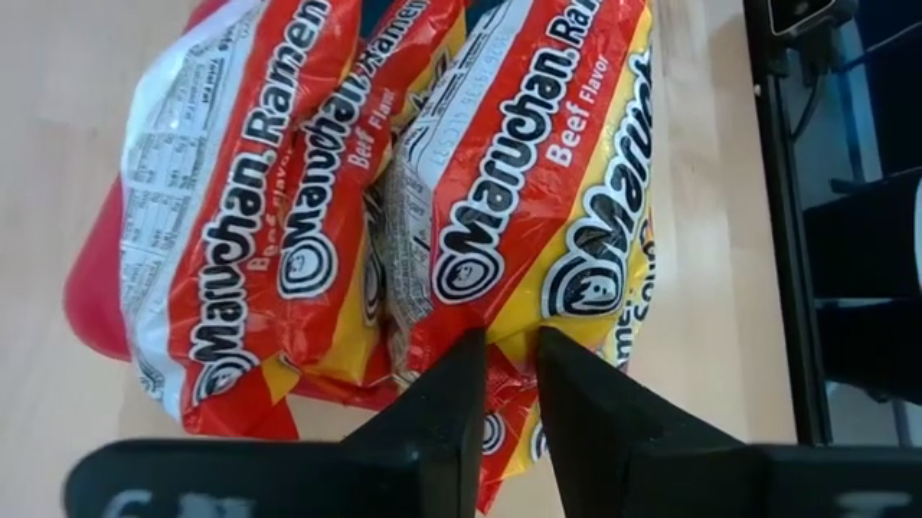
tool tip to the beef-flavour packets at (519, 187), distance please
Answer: 37 mm
